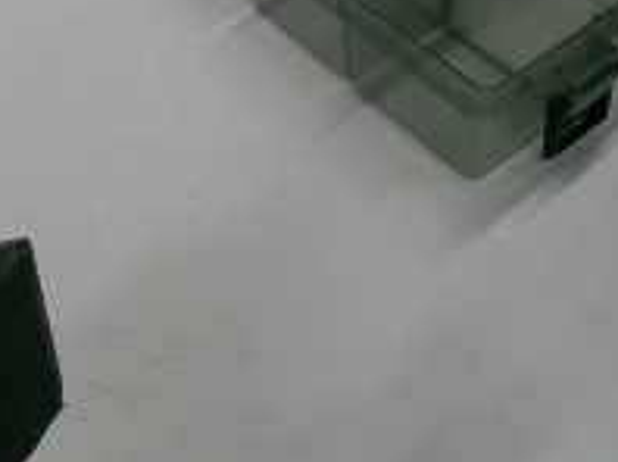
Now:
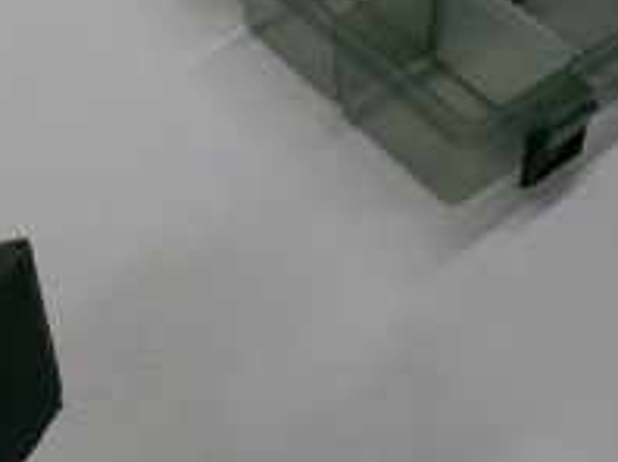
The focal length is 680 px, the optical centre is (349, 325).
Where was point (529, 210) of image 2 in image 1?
[552, 183]
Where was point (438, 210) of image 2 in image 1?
[456, 187]
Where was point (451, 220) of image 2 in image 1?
[470, 197]
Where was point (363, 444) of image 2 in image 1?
[384, 434]
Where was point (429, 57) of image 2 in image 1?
[443, 27]
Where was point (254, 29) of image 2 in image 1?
[261, 8]
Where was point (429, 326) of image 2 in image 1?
[450, 308]
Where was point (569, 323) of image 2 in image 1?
[598, 299]
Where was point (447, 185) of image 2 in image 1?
[466, 160]
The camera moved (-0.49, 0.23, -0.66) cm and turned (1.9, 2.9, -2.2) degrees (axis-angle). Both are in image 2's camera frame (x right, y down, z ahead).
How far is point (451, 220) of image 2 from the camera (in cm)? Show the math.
In image 1: (470, 197)
Lens distortion: small
Corrected for the turn = (470, 197) rotated by (-1.9, -2.9, 2.2) degrees = (439, 225)
Shift in x = 439 − 451 = -12 px
Pixels from centre = 439 − 349 = 90 px
Depth = (focal length × move right − pixels from centre × move ahead) ÷ shift = (680 × (-0.49) − 90 × (-0.66)) ÷ (-12) = (-333.2 − (-59.4)) ÷ (-12) = -273.8 ÷ (-12) = 22.8 cm
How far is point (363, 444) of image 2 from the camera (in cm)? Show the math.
In image 1: (384, 434)
Lens distortion: small
Corrected for the turn = (384, 434) rotated by (-1.9, -2.9, 2.2) degrees = (345, 458)
Shift in x = 345 − 363 = -18 px
Pixels from centre = 345 − 349 = -4 px
Depth = (focal length × move right − pixels from centre × move ahead) ÷ shift = (680 × (-0.49) − (-4) × (-0.66)) ÷ (-18) = (-333.2 − 2.64) ÷ (-18) = -335.84 ÷ (-18) = 18.7 cm
